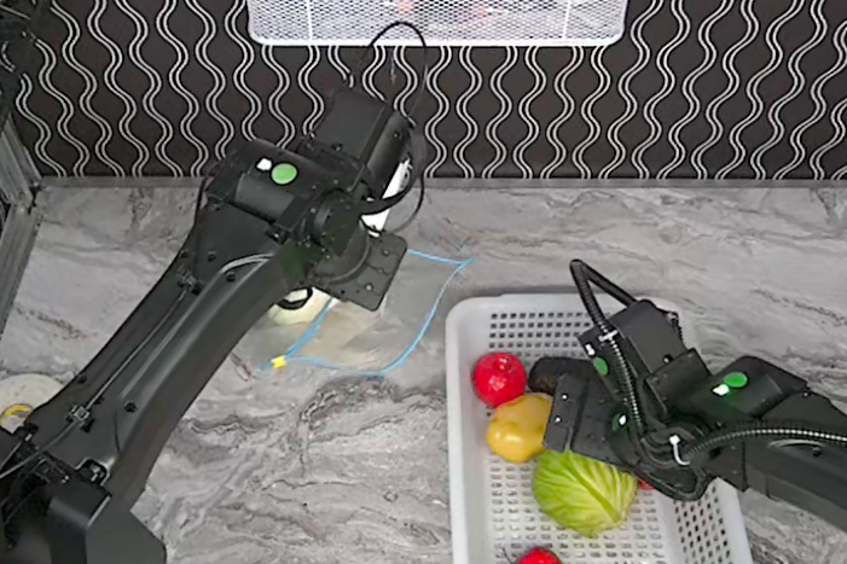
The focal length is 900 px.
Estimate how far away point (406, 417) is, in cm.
100.8
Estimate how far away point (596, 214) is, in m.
1.21
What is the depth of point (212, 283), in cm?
52.3
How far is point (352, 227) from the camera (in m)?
0.61
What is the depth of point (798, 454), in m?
0.55
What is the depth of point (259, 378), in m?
1.04
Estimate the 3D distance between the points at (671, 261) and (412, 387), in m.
0.38
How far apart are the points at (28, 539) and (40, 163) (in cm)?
85.5
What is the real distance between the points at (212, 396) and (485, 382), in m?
0.31
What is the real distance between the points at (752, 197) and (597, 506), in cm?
56.5
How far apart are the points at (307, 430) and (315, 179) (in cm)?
49.8
